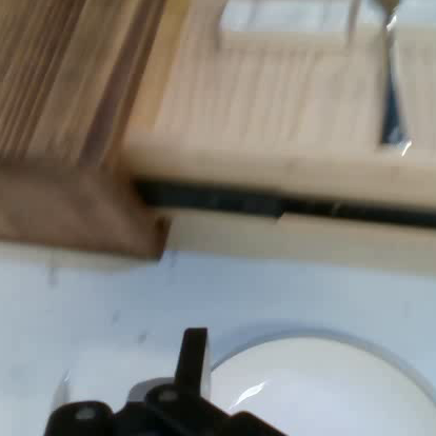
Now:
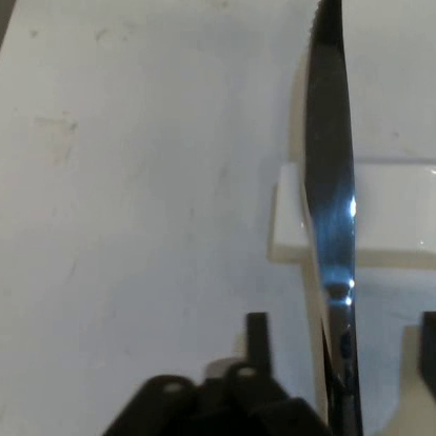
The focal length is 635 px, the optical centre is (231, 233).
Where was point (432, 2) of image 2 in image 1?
[127, 380]
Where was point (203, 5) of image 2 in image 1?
[1, 380]
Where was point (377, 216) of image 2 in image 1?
out of view
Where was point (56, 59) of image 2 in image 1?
out of view
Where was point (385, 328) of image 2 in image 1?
out of view
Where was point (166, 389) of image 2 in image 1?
on the gripper
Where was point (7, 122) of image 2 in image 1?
out of view
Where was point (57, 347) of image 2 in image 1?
out of view
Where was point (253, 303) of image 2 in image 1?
out of view
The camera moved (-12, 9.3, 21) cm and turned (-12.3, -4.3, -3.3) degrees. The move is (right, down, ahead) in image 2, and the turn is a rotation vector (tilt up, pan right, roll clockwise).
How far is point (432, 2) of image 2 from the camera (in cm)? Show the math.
Match in image 1: (127, 380)
Lens distortion: small
With the camera's turn undone = (127, 380) rotated by (12.3, 4.3, 3.3) degrees = (173, 236)
Parallax in x = 173 − 432 = -259 px
Pixels from centre = 173 − 231 = -58 px
Depth = (focal length × move right − pixels from centre × move ahead) / parallax = (635 × (-12) − (-58) × 21) / (-259) = (-7620 − (-1218)) / (-259) = -6402 / (-259) = 24.7 cm
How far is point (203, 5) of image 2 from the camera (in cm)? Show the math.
Match in image 1: (1, 380)
Lens distortion: small
With the camera's turn undone = (1, 380) rotated by (12.3, 4.3, 3.3) degrees = (55, 228)
Parallax in y = 228 − 5 = 223 px
Pixels from centre = 228 − 233 = -5 px
Depth = (focal length × move down − pixels from centre × move ahead) / parallax = (635 × 9.3 − (-5) × 21) / 223 = (5905.5 − (-105)) / 223 = 6010.5 / 223 = 27.0 cm
